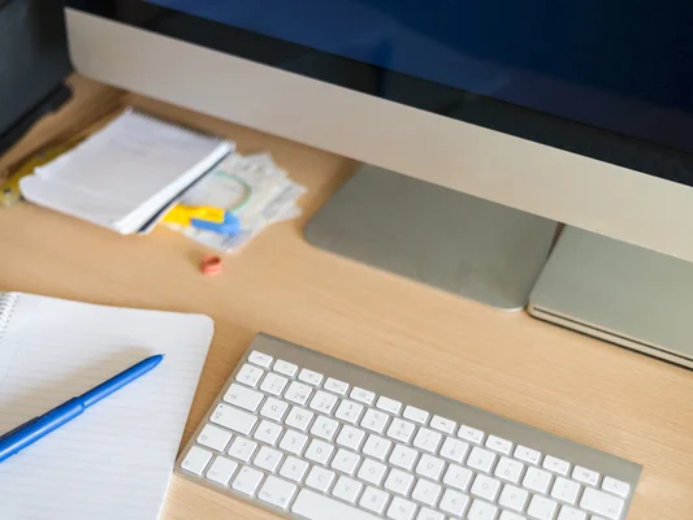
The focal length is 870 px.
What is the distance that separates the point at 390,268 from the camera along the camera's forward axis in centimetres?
70

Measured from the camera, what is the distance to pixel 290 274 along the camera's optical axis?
2.28 feet

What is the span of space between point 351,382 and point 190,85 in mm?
303

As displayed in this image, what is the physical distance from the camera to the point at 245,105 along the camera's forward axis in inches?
28.4

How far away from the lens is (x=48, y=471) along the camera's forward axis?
1.77 ft

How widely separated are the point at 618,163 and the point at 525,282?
137mm

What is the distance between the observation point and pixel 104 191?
2.44 feet

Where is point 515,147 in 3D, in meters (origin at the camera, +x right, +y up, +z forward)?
(0.12, 0.08, 0.61)

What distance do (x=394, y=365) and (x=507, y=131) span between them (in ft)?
0.60

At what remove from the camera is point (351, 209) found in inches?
29.3

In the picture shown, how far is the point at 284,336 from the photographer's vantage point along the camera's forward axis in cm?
64

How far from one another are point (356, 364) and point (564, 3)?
278 mm

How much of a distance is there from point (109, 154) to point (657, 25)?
1.56ft

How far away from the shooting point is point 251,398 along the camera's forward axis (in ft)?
1.91

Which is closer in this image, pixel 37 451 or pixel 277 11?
pixel 37 451

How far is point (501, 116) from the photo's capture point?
0.61 meters

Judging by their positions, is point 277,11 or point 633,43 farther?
point 277,11

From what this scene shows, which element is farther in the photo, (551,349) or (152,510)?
(551,349)

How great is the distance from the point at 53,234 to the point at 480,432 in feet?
1.27

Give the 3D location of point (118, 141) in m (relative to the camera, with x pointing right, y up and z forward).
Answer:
(-0.21, 0.11, 0.80)

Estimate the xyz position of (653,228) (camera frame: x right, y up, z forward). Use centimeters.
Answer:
(21, 2, 60)
